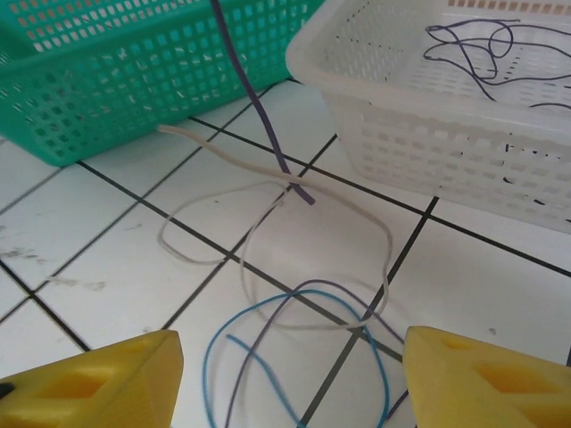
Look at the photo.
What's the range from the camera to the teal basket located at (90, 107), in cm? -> 28.2 cm.
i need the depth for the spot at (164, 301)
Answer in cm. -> It's 23.0 cm away.
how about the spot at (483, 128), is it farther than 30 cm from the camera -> no
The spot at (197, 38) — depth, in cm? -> I'd estimate 27.9 cm.
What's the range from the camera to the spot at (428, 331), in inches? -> Looks like 3.3 in.
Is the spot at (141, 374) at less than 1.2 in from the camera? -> no
